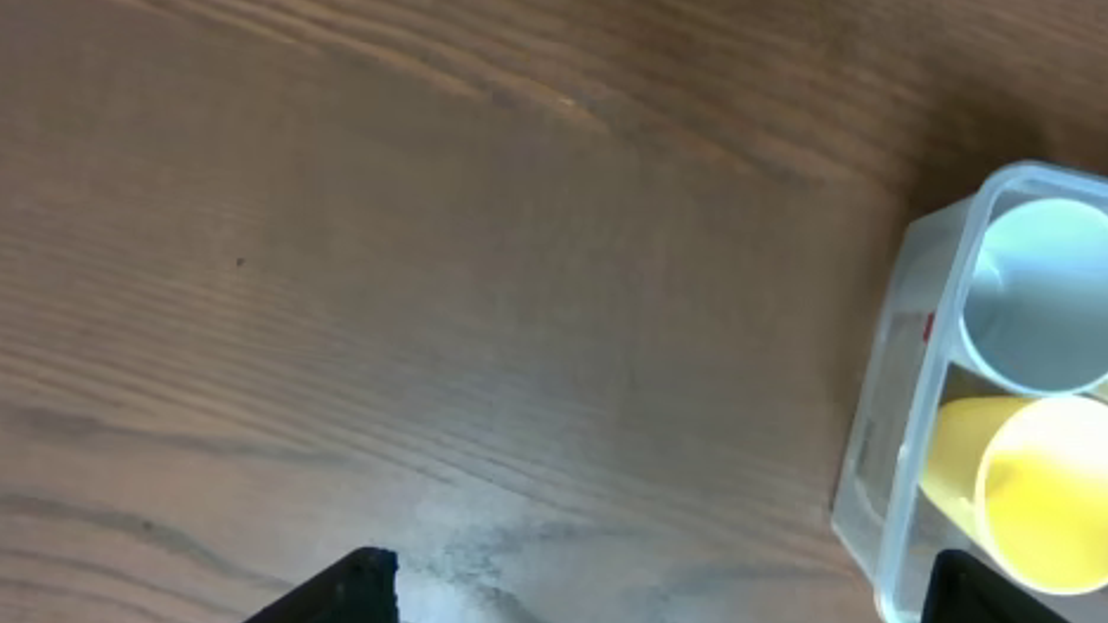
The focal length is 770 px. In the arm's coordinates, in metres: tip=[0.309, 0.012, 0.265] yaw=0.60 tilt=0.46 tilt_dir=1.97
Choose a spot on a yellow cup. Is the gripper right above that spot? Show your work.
Yellow cup: at (1040, 474)
Going straight down, the gripper lands at: (590, 382)
Error right in the image ~ 0.191 m
Error up in the image ~ -0.034 m
Image right, in the arm's axes = (cos(yaw), sin(yaw)) = (cos(0.60), sin(0.60)) = (0.825, 0.565)
Image up, in the arm's axes = (-sin(yaw), cos(yaw)) = (-0.565, 0.825)
Move = error right * image right + error up * image up = 0.191 * (0.825, 0.565) + (-0.034) * (-0.565, 0.825) = (0.177, 0.080) m
Goal = tip + move = (0.309, 0.012) + (0.177, 0.080) = (0.486, 0.092) m
Length of the move = sqrt(0.177**2 + 0.080**2) = 0.194 m
Lined up (within 0.02 m)? 0.194 >= 0.02, so no
